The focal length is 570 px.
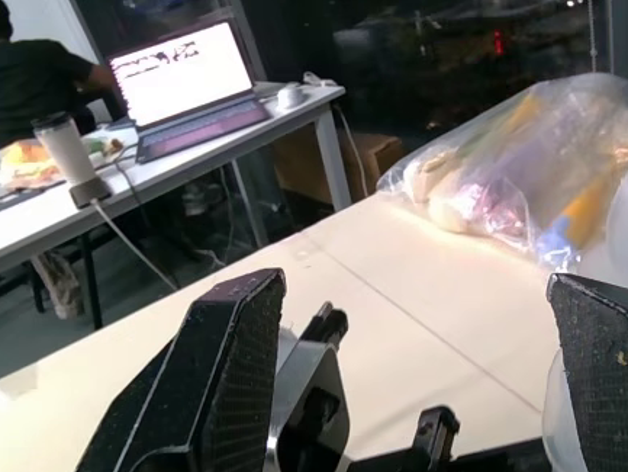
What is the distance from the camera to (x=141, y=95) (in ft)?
5.33

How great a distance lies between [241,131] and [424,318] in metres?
1.05

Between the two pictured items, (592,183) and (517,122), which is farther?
(517,122)

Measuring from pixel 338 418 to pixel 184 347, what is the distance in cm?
10.9

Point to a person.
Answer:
(13, 70)

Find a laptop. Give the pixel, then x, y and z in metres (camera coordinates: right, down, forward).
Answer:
[187,70], at (-0.341, -0.451, 1.628)

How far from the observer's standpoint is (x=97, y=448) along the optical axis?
0.205 feet

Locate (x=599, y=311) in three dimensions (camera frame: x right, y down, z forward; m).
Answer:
(0.042, 0.011, 0.080)

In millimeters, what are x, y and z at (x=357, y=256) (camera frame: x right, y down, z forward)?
(50, 23, 647)

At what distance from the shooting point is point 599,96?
652 mm

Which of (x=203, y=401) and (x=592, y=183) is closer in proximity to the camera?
(x=203, y=401)

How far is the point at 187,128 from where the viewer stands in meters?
1.57

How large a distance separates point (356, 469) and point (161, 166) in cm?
129.0

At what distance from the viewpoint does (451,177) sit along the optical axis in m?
0.62

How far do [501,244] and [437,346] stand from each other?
0.15 meters

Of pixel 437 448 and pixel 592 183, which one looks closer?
pixel 437 448

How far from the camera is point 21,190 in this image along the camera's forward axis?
149.3 cm

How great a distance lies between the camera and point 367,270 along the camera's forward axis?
616mm

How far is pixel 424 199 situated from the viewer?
2.146ft
